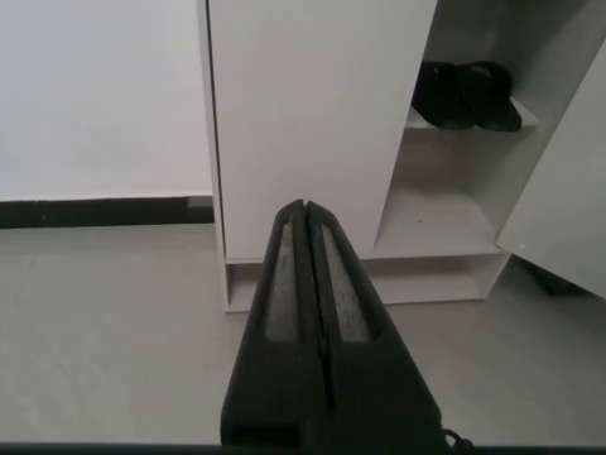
How far off is the surface at column 577, row 49 from the black slippers near column 469, row 94? about 6.2 inches
Taking depth into account, what's the distance between the surface at column 366, row 71 and the surface at column 68, row 105? about 24.4 inches
Which of the surface at column 418, row 274 and the black slippers near column 469, row 94 is the camera farther from? the surface at column 418, row 274
Between the surface at column 577, row 49 and the surface at column 46, row 76, which is at greater depth? the surface at column 46, row 76
The surface at column 129, row 234 is how far from the camera? about 38.8 inches
In terms of distance from the camera, does the surface at column 366, row 71 exceed the surface at column 493, row 425? no
Does the gap between the lens and the surface at column 68, row 105 exceed 20 inches? yes
